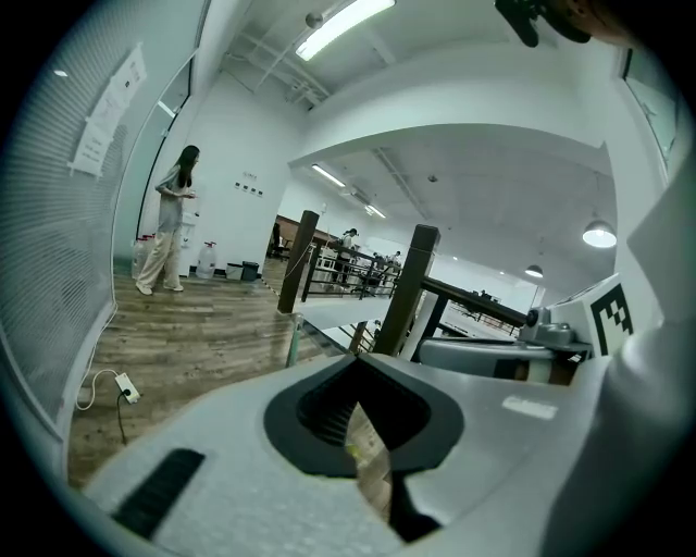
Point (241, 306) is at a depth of 1.71 meters.
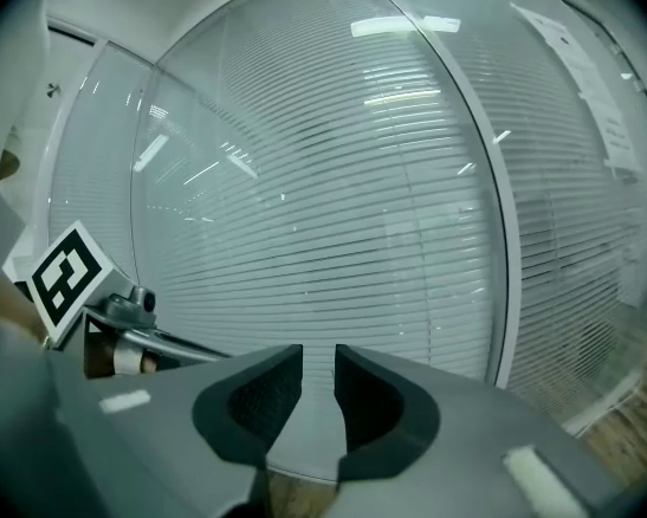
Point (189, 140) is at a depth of 0.44 meters.
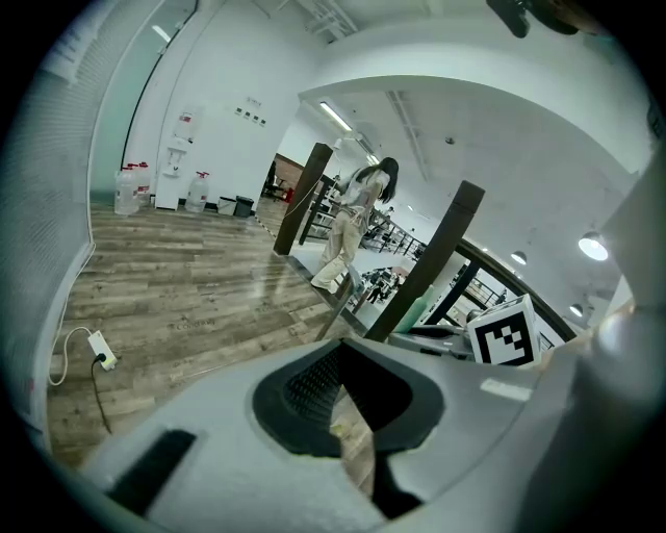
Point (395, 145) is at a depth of 4.08 meters.
